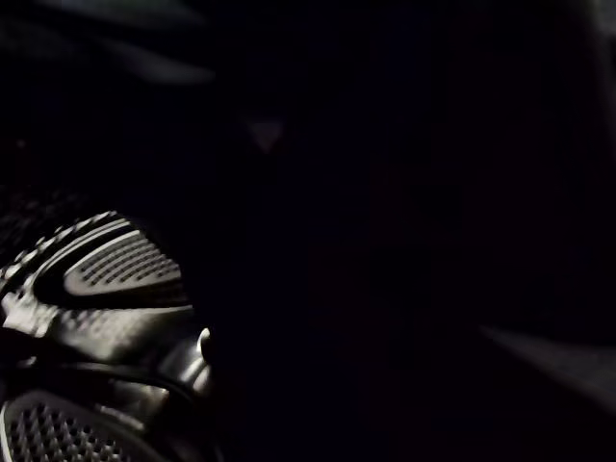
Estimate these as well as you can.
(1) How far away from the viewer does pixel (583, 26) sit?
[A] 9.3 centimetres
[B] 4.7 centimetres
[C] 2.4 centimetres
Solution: A
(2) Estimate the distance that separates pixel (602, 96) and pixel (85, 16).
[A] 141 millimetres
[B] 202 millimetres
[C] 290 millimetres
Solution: A
